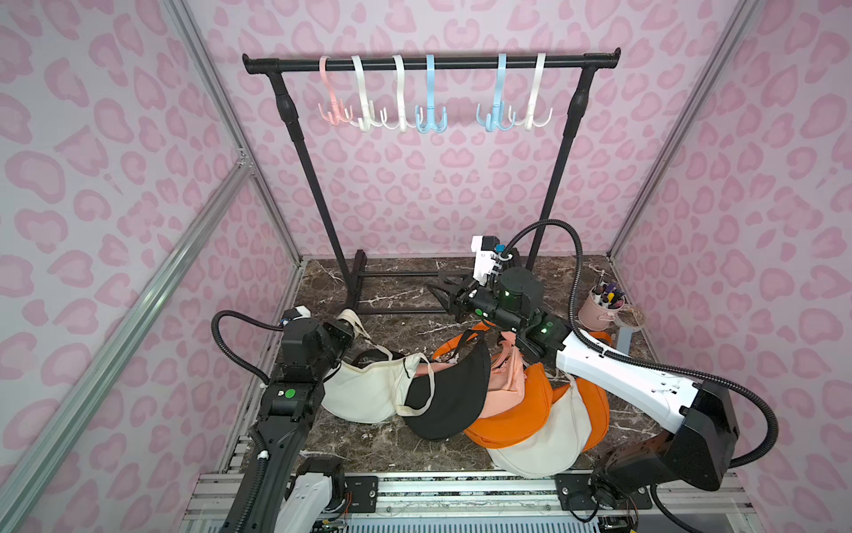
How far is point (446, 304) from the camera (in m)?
0.669
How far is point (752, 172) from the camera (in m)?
0.727
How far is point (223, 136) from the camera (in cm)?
86.9
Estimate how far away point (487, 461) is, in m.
0.792
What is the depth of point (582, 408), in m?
0.824
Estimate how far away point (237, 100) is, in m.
0.854
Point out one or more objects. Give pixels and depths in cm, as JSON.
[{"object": "tape roll", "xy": [632, 316], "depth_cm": 105.9}]
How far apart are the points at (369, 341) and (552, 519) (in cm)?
55.6
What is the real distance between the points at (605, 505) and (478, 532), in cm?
28.0
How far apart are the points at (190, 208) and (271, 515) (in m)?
0.680
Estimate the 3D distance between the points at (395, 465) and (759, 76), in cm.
117.4
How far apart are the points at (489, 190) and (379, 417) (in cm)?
74.7
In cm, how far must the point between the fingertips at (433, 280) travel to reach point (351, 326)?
21.4
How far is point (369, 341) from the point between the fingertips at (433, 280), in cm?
21.6
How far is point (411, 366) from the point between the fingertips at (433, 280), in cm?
25.2
